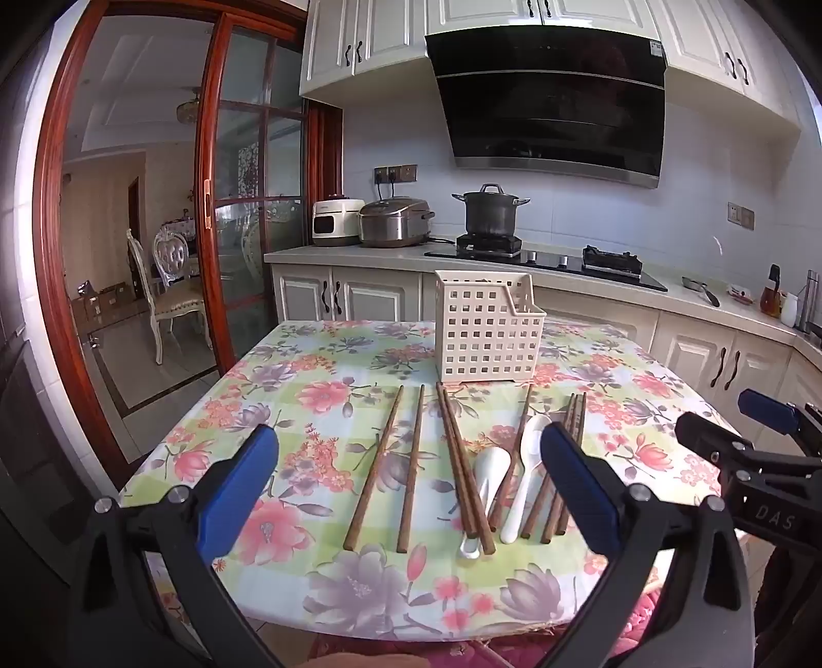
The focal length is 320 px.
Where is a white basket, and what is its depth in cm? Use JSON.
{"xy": [486, 332], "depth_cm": 41.5}
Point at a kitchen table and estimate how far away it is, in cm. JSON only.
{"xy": [309, 370], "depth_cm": 48.7}
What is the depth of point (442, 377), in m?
0.439
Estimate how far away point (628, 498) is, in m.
0.060
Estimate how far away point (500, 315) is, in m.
0.406
